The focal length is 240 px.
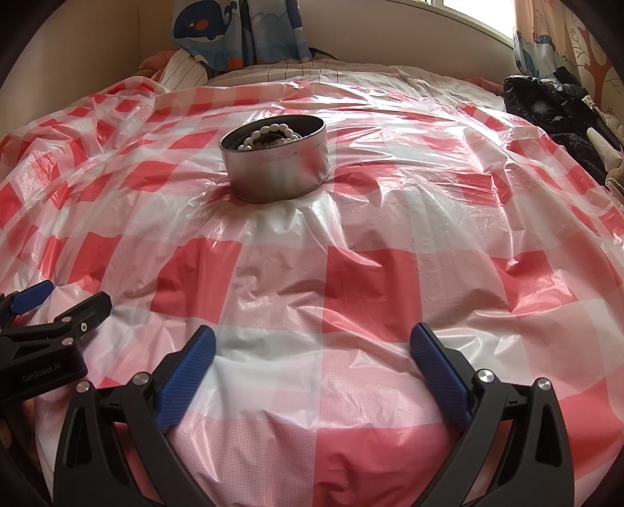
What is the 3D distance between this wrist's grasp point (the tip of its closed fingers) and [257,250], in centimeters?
6.0

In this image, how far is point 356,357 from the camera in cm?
10.4

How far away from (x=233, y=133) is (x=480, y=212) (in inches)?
9.32

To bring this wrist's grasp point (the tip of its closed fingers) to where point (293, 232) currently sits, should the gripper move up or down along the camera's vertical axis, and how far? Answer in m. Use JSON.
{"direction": "up", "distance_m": 0.055}

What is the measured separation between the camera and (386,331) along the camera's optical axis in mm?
113

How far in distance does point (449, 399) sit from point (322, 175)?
7.34 inches

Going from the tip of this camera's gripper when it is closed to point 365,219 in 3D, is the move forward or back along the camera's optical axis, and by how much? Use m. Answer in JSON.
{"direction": "forward", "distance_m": 0.027}

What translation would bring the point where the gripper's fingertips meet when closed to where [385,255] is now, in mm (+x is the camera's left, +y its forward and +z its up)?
(-42, 9, 40)

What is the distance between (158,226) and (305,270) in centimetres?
12.6

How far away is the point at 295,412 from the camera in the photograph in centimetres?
8.2

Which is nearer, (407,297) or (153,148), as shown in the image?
(407,297)

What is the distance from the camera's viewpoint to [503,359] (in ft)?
0.277

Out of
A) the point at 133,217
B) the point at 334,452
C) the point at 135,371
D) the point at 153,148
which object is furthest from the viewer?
the point at 153,148

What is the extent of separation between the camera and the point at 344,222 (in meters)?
0.157

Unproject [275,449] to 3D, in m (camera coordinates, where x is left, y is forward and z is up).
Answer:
(0.014, 0.067, -0.068)

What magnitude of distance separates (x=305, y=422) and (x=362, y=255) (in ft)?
0.317

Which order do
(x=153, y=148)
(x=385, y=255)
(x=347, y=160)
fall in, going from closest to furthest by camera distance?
(x=385, y=255), (x=347, y=160), (x=153, y=148)

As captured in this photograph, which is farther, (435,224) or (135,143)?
(135,143)

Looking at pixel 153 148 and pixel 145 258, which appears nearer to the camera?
pixel 145 258

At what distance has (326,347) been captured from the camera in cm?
11.0

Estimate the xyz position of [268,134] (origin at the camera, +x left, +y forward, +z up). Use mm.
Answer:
(43, 207, 123)

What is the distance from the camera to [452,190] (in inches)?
6.63

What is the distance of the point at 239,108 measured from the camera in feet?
1.223

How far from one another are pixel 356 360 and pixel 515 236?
14.8cm

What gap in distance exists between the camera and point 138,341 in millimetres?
105

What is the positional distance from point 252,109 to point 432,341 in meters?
0.435

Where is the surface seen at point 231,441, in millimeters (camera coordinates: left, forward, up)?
(31, 68, -68)
